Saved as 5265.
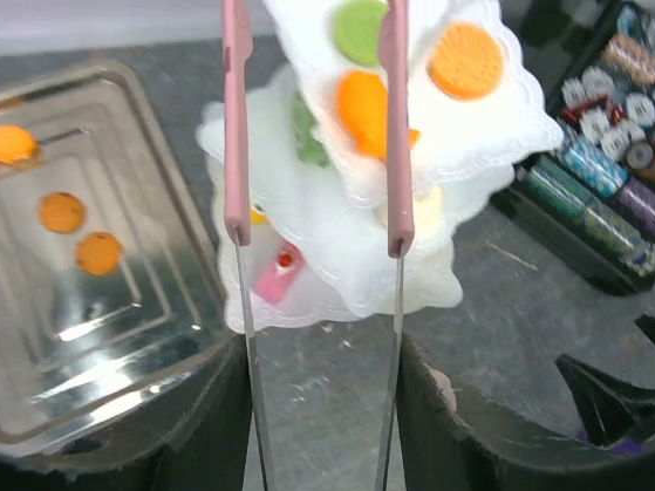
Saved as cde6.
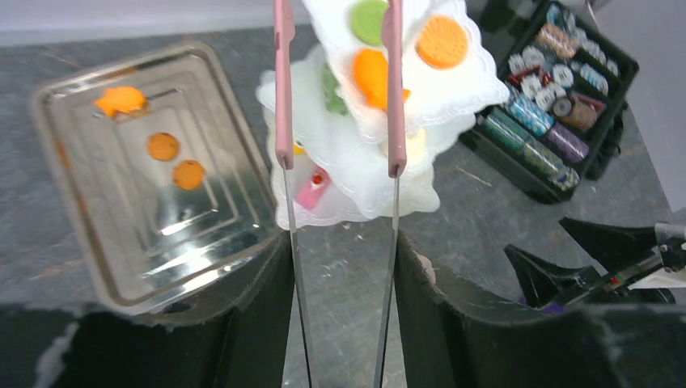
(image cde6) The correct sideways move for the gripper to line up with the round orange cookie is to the left.
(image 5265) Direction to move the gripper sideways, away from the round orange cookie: right.
